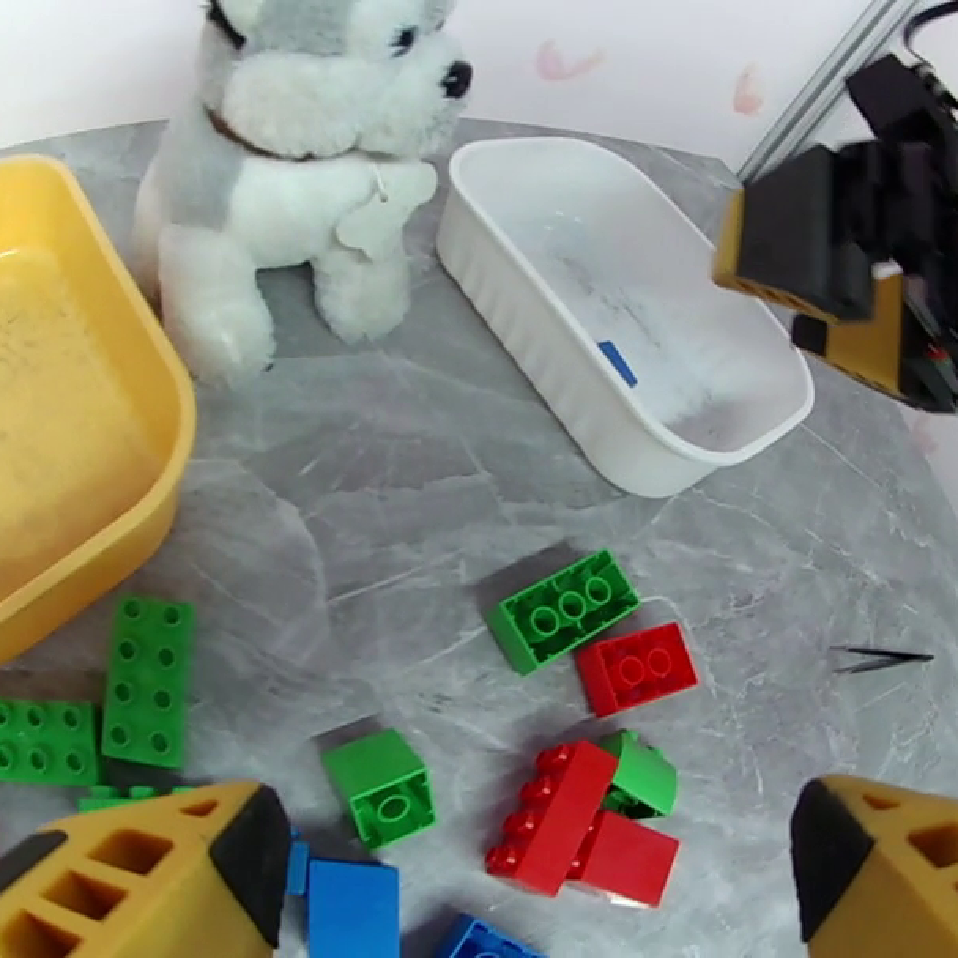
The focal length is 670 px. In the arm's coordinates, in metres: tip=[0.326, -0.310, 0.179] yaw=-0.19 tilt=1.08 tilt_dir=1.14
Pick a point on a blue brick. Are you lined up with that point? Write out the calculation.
Blue brick: at (355, 900)
Going straight down, the gripper lands at: (370, 831)
Offset right in the image ≈ -0.008 m
Offset up in the image ≈ -0.026 m
Image right, in the arm's axes = (cos(yaw), sin(yaw)) = (cos(-0.19), sin(-0.19)) = (0.982, -0.189)
Image up, in the arm's axes = (-sin(yaw), cos(yaw)) = (0.189, 0.982)
Move = offset right × image right + offset up × image up = -0.008 × (0.982, -0.189) + (-0.026) × (0.189, 0.982) = (-0.013, -0.024) m
Goal = tip + move = (0.326, -0.310) + (-0.013, -0.024) = (0.313, -0.334) m
Length of the move = √((-0.013)² + (-0.024)²) = 0.027 m
Lined up (within 0.02 m)? 0.027 ≥ 0.02, so no
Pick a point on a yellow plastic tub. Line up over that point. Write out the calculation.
Yellow plastic tub: at (60, 383)
Going straight down, the gripper lands at: (370, 831)
Offset right in the image ≈ -0.178 m
Offset up in the image ≈ 0.167 m
Image right, in the arm's axes = (cos(yaw), sin(yaw)) = (cos(-0.19), sin(-0.19)) = (0.982, -0.189)
Image up, in the arm's axes = (-sin(yaw), cos(yaw)) = (0.189, 0.982)
Move = offset right × image right + offset up × image up = -0.178 × (0.982, -0.189) + 0.167 × (0.189, 0.982) = (-0.143, 0.198) m
Goal = tip + move = (0.326, -0.310) + (-0.143, 0.198) = (0.183, -0.112) m
Length of the move = √((-0.143)² + 0.198²) = 0.244 m
Lined up already (within 0.02 m)? 0.244 ≥ 0.02, so no
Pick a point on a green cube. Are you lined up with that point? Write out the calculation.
Green cube: at (375, 772)
Going straight down, the gripper lands at: (370, 831)
Offset right in the image ≈ -0.002 m
Offset up in the image ≈ 0.022 m
Image right, in the arm's axes = (cos(yaw), sin(yaw)) = (cos(-0.19), sin(-0.19)) = (0.982, -0.189)
Image up, in the arm's axes = (-sin(yaw), cos(yaw)) = (0.189, 0.982)
Move = offset right × image right + offset up × image up = -0.002 × (0.982, -0.189) + 0.022 × (0.189, 0.982) = (0.002, 0.022) m
Goal = tip + move = (0.326, -0.310) + (0.002, 0.022) = (0.328, -0.288) m
Length of the move = √(0.002² + 0.022²) = 0.022 m
Lined up (within 0.02 m)? 0.022 ≥ 0.02, so no
